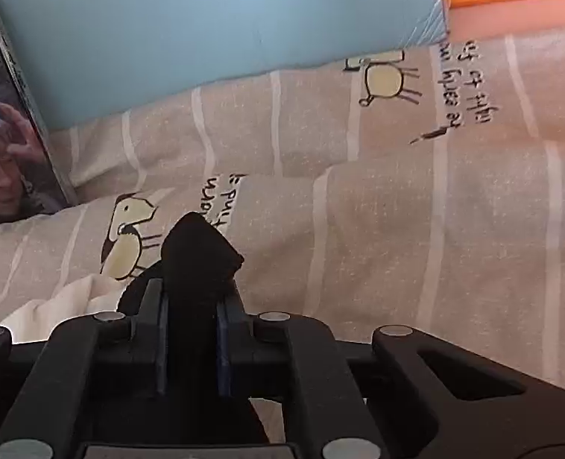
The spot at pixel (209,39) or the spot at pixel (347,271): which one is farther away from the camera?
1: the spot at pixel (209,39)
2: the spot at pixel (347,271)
1: the spot at pixel (209,39)
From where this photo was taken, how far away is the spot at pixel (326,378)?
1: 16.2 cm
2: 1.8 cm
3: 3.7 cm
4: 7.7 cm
4: 7.7 cm
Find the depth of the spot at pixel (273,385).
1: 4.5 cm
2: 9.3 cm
2: 9.3 cm
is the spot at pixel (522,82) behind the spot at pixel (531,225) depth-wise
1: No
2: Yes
2: Yes
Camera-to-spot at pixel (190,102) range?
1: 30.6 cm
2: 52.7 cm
1: 30.6 cm
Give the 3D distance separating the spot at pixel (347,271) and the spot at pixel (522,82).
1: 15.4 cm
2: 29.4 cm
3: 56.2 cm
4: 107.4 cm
1: 15.4 cm
